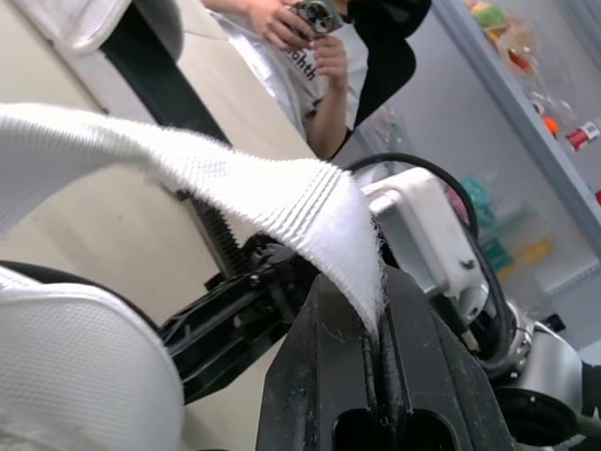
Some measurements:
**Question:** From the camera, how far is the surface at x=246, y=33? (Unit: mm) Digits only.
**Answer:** 968

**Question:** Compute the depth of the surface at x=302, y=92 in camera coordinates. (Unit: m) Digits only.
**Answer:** 1.059

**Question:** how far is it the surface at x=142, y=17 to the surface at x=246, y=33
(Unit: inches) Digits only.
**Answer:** 26.9

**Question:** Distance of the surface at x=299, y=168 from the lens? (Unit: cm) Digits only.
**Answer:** 7.3

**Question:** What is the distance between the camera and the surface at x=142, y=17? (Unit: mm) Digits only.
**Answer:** 335

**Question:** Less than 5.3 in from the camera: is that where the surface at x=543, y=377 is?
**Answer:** no

